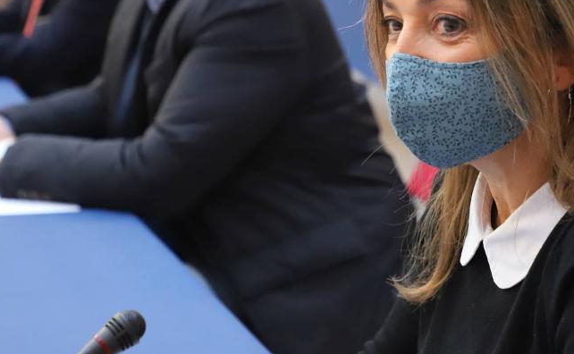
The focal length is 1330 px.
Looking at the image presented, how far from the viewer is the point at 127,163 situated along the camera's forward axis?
211 cm

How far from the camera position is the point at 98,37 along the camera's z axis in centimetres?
311

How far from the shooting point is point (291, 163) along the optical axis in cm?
220

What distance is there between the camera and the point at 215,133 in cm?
209

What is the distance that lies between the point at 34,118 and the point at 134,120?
0.26m

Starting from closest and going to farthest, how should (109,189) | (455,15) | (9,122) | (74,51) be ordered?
(455,15)
(109,189)
(9,122)
(74,51)

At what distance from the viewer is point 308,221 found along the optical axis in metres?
2.18

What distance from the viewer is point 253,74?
2120mm

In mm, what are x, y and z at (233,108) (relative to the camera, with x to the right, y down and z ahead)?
(-84, -108, 2098)

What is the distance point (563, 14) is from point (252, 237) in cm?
118

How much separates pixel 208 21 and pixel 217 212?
32 cm

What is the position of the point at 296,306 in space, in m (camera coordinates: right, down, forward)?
(0.02, 0.21, 2.13)

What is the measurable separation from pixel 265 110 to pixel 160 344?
0.66 metres

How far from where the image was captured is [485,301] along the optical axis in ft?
3.94

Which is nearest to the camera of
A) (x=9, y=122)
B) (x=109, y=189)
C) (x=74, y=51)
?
(x=109, y=189)

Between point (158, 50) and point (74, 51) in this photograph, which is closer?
point (158, 50)

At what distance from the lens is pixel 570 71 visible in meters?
1.11

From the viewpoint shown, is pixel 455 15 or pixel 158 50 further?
pixel 158 50

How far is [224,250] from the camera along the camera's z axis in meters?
2.21

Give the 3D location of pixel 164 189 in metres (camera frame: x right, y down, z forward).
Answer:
(-0.19, 0.02, 2.11)

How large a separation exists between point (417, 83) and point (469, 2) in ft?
0.31

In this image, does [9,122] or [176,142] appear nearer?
[176,142]

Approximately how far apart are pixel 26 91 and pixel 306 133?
121cm
